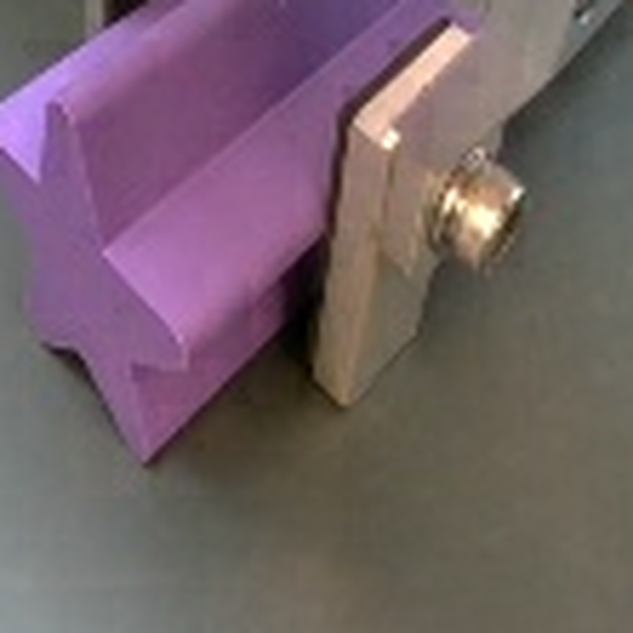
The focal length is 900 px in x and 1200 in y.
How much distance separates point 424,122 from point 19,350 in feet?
0.218

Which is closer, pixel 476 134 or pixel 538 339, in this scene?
pixel 476 134

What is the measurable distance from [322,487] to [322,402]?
1.2cm

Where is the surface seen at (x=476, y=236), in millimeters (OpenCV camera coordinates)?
(19, -7, 116)

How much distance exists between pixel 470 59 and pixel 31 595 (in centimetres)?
7.7

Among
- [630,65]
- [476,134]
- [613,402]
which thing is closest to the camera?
[476,134]

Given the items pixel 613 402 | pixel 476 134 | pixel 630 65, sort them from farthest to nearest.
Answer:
pixel 630 65 > pixel 613 402 > pixel 476 134

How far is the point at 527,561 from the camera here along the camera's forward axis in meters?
0.129

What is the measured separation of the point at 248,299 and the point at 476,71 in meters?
0.035

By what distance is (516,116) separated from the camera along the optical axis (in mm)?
181

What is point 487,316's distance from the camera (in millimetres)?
153

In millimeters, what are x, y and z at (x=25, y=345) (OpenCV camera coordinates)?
(-46, 3, 137)

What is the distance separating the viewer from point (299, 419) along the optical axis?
13.7 cm

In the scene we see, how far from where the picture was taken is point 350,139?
116 mm

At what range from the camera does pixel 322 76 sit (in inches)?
5.59

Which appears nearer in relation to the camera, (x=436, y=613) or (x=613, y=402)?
(x=436, y=613)

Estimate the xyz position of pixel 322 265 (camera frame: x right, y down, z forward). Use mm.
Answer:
(1, -6, 142)

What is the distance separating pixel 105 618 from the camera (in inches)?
4.54

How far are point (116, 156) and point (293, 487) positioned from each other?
0.044 m

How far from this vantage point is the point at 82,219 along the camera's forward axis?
0.116 m

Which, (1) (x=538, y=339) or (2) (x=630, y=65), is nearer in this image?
(1) (x=538, y=339)

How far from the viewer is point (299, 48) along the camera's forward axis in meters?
0.138
